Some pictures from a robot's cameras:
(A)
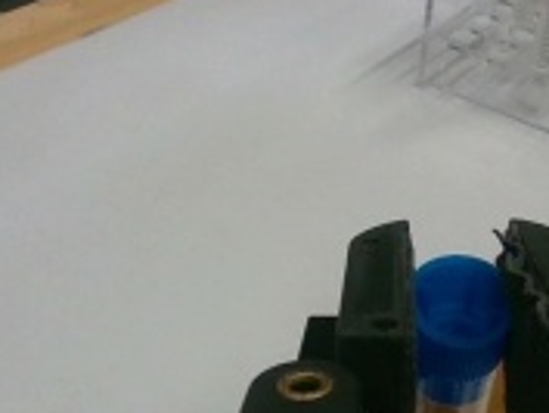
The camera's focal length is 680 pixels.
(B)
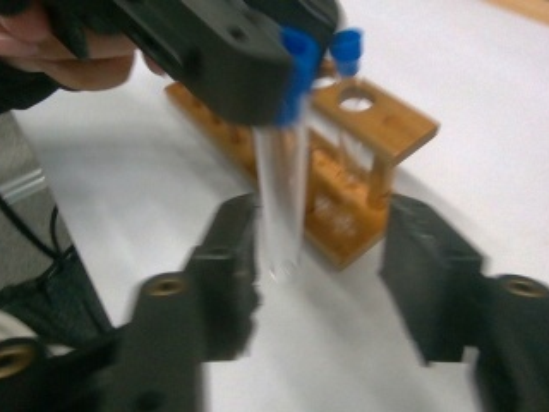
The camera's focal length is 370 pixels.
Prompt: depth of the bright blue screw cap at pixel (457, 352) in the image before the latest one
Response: 0.074 m.

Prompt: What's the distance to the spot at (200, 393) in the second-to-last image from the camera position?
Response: 0.231 m.

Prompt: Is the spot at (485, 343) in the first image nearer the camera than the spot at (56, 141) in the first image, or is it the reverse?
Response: The spot at (485, 343) in the first image.

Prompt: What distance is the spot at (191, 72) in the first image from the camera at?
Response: 0.396 m.

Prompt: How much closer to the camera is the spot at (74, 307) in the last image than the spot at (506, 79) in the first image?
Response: 0.075 m.

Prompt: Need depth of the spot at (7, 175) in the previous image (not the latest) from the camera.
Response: 0.328 m.

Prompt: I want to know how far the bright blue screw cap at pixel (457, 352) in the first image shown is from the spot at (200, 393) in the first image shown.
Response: 0.171 m.

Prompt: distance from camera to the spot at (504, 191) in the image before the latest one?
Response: 0.307 m.

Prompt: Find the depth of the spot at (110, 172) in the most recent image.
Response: 0.313 m.

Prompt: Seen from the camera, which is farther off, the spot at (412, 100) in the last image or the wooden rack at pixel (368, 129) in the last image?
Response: The spot at (412, 100) in the last image.

